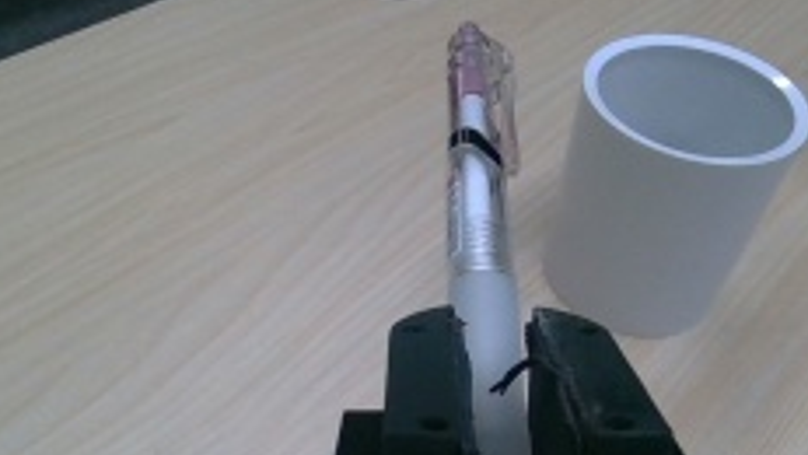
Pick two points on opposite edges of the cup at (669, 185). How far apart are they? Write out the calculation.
Real size ~ 8.0 cm
Edge pixels: (572, 128), (750, 233)
Size in pixels = sqrt((750 - 572)**2 + (233 - 128)**2) = 207 px
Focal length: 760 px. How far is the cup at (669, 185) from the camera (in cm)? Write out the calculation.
Distance = focal length * real size / size in pixels = 760 * 8.0 / 207 = 29.4 cm
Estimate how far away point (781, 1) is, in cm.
55.2
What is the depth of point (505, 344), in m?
0.12
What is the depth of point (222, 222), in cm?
36.4
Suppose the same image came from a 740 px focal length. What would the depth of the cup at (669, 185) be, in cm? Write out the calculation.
Distance = focal length * real size / size in pixels = 740 * 8.0 / 207 = 28.6 cm
